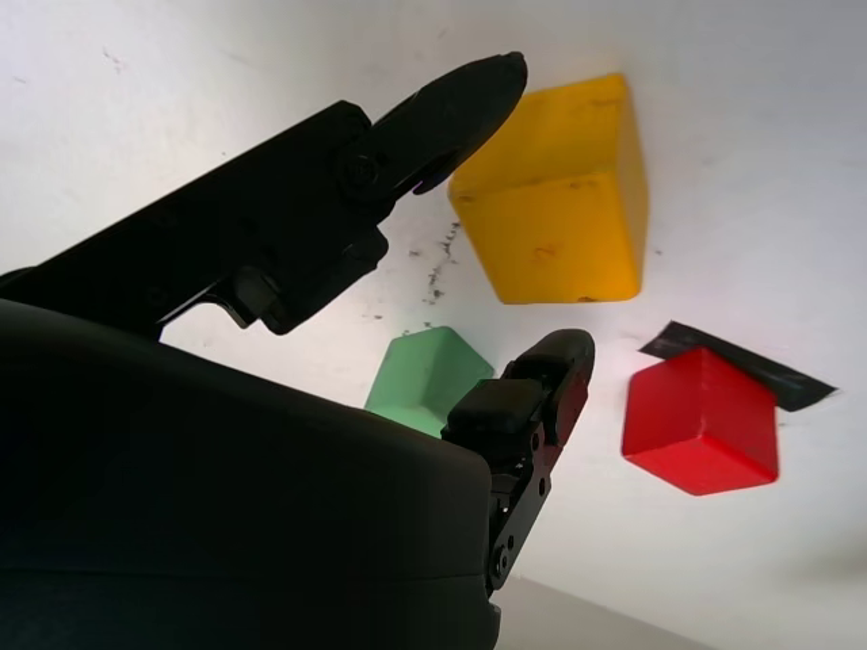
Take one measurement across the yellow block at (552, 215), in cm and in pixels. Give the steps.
Actual size: about 6.6 cm
Edges: (530, 93), (569, 302)
Apparent size = sqrt((569 - 530)^2 + (302 - 93)^2) = 213 px
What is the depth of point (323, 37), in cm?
17.7
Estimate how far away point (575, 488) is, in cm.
42.3
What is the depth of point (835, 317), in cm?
20.9
